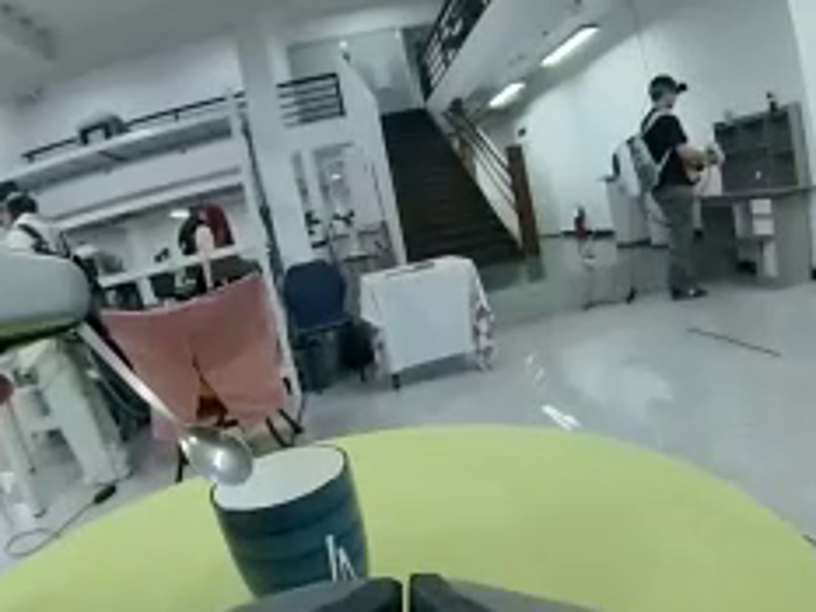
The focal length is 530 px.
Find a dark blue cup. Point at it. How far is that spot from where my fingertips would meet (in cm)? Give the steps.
Where the fingertips would meet: pixel (368, 570), depth ≈ 10.7 cm
Dark blue cup: pixel (295, 533), depth ≈ 26.0 cm
Ahead = object depth - fingertip depth = 26.0 - 10.7 = 15.3 cm
Right of the fingertips ≈ -4.7 cm
Down from the fingertips ≈ 5.6 cm
Distance = √(ahead² + right² + down²) = √(15.3² + (-4.7)² + 5.6²) = 17.0 cm
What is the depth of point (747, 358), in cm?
258.9
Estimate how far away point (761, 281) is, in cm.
389.9
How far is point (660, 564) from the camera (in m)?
0.302
